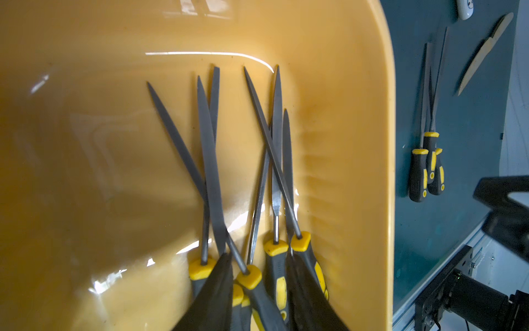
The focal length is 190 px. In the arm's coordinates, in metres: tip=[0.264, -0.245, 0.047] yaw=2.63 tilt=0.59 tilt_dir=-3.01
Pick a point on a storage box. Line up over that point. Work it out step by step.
Storage box: at (358, 143)
Spot straight below the gripper: (239, 235)
Error right in the picture ~ 0.049 m
Error up in the picture ~ 0.058 m
Picture right, in the arm's axes = (cos(yaw), sin(yaw)) = (cos(2.63), sin(2.63)) = (-0.872, 0.490)
Picture up, in the arm's axes = (-sin(yaw), cos(yaw)) = (-0.490, -0.872)
Move = error right * picture right + error up * picture up = 0.049 * (-0.872, 0.490) + 0.058 * (-0.490, -0.872) = (-0.071, -0.027) m
Target = tip + move = (0.264, -0.245) + (-0.071, -0.027) = (0.193, -0.272) m
Distance to move = sqrt((-0.071)**2 + (-0.027)**2) = 0.076 m
Lined up before moving (within 0.02 m)? 0.076 >= 0.02, so no
